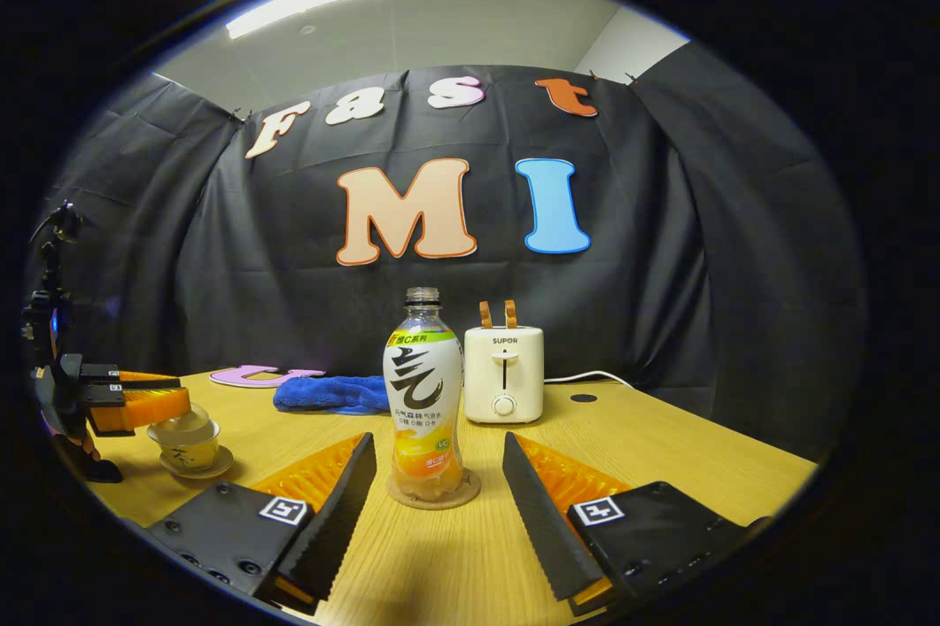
Can you estimate how wide the bottle actually is?
The true width of the bottle is 56 millimeters.

Find the depth of the coaster.
Along the camera's viewing axis, the coaster is 215 millimeters out.

Camera-wise, the bottle or the toaster, which is closer?
Between the bottle and the toaster, the one that comes first in depth is the bottle.

What's the range from the camera to the blue cloth?
The camera is separated from the blue cloth by 467 millimeters.

how far is the toaster at pixel [503, 374] from the bottle at pixel [423, 397] in real life
The distance from the bottle to the toaster is 246 millimeters.

